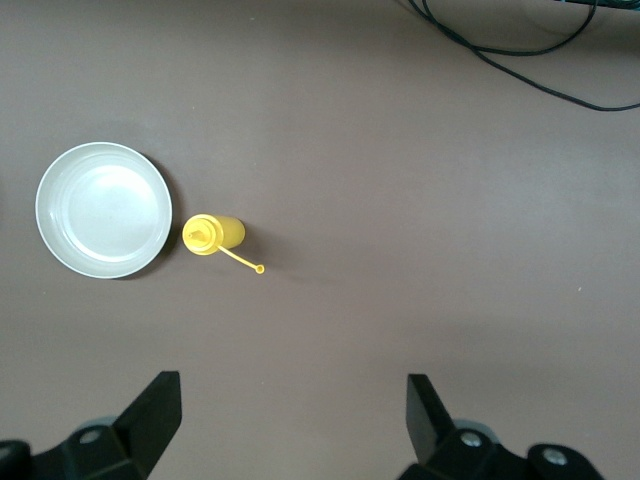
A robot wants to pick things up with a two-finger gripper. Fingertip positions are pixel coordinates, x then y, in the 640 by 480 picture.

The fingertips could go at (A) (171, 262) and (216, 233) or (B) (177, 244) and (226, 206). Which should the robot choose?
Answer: B

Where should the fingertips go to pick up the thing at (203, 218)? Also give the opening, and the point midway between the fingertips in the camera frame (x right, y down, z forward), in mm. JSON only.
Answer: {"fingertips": [[204, 259], [214, 209]], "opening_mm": 61, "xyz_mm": [-134, -8, 460]}

